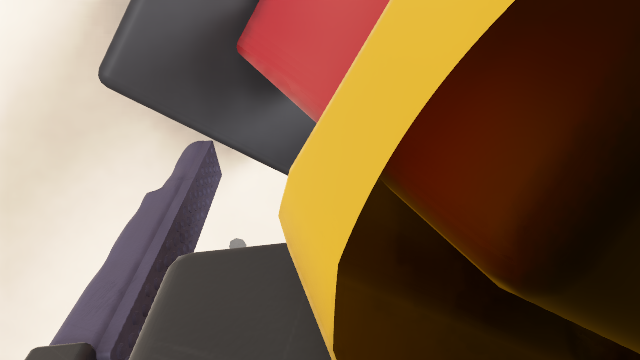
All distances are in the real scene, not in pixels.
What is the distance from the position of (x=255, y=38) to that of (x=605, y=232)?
0.406ft

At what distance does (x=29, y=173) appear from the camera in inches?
10.88

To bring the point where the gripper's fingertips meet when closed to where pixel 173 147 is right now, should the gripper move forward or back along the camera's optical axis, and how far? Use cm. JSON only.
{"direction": "forward", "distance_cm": 12.8}

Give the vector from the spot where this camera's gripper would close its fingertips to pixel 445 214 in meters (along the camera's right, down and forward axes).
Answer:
(0.011, 0.016, -0.141)

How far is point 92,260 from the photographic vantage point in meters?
0.310

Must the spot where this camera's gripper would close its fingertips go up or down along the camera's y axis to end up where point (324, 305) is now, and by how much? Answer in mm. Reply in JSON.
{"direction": "down", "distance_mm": 20}

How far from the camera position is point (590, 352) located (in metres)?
0.053

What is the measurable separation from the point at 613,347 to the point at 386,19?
53 mm

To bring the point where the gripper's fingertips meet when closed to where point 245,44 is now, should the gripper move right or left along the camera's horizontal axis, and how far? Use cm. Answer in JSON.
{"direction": "left", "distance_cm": 2.4}

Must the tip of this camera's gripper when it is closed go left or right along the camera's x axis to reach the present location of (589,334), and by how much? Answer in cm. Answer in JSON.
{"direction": "right", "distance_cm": 3.8}

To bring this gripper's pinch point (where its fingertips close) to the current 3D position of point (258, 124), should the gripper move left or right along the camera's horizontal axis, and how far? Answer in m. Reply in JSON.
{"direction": "left", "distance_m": 0.026}

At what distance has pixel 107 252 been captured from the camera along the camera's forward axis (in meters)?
0.311

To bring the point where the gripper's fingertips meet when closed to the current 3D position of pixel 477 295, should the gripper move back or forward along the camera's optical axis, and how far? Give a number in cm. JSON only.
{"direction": "back", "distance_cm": 12.2}

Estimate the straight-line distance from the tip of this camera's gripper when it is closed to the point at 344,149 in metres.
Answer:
0.144

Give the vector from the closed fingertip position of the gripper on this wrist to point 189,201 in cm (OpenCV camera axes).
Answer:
(-4.0, 2.1, -3.7)

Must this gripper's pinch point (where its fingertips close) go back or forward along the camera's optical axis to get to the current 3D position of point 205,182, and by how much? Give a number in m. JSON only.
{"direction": "back", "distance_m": 0.019}

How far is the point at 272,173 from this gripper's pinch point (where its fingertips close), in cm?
16.0

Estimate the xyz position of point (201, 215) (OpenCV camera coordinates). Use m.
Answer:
(-0.041, 0.012, 0.141)

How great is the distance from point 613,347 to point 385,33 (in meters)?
0.053

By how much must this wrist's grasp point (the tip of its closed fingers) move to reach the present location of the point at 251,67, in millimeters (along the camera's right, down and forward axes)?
(-28, -35, 9)
